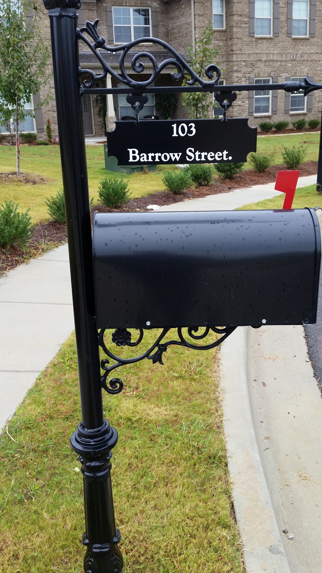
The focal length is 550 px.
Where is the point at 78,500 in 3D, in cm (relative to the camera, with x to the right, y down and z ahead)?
(-45, 118, 304)

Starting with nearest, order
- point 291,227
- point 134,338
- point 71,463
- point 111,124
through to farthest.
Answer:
point 291,227 < point 71,463 < point 134,338 < point 111,124

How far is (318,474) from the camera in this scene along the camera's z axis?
3408mm

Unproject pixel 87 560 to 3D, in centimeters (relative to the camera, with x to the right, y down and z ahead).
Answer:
(-32, 120, 242)

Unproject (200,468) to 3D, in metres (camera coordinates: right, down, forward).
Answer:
(0.24, 1.08, 3.25)

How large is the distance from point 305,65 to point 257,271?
29134 millimetres

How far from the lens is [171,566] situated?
260cm

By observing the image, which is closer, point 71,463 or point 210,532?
point 210,532

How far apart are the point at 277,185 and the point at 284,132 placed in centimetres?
2603

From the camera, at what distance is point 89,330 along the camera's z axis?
2129mm

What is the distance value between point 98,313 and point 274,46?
2800 cm

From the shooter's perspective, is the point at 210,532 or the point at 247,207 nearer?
the point at 210,532

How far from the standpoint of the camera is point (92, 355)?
2.17 m

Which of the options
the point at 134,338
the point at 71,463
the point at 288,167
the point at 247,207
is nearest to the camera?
the point at 71,463

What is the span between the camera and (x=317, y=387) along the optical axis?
4.48 meters

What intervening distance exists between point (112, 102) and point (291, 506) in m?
23.4

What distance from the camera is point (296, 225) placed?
203cm

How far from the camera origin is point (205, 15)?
24963mm

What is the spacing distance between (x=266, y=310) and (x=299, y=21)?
29.1 m

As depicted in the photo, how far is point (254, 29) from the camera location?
26025mm

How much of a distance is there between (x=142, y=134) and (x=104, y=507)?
1532 mm

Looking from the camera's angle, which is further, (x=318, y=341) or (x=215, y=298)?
(x=318, y=341)

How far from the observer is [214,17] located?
2545cm
